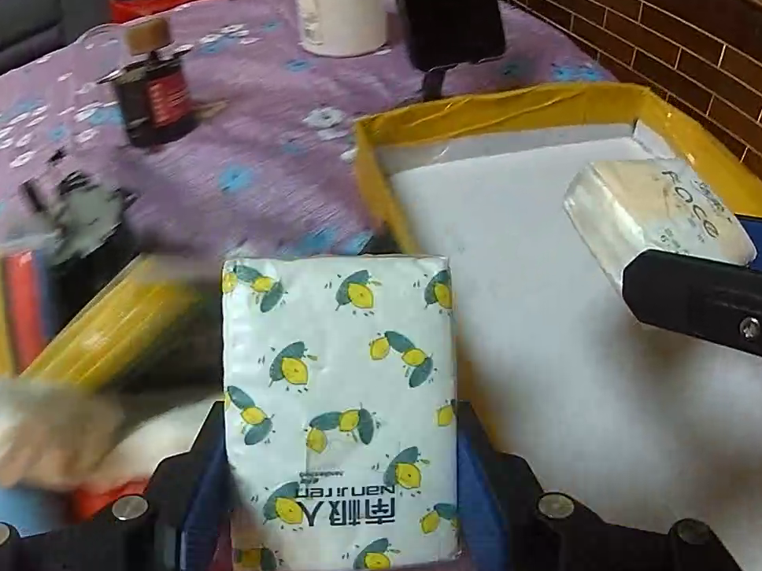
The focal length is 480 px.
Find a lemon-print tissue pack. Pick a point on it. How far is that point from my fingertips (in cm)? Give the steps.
Where the fingertips would meet: at (342, 412), depth ≈ 13.1 cm
Lemon-print tissue pack: at (342, 414), depth ≈ 9.9 cm
Ahead = object depth - fingertip depth = 9.9 - 13.1 = -3.2 cm
Right of the fingertips ≈ 0.0 cm
Down from the fingertips ≈ -0.8 cm
Distance = √(ahead² + right² + down²) = √((-3.2)² + 0.0² + (-0.8)²) = 3.3 cm
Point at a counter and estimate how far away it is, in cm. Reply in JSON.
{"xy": [267, 135], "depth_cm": 33.2}
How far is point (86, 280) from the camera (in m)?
0.208
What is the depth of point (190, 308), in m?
0.157
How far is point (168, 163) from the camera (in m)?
0.317
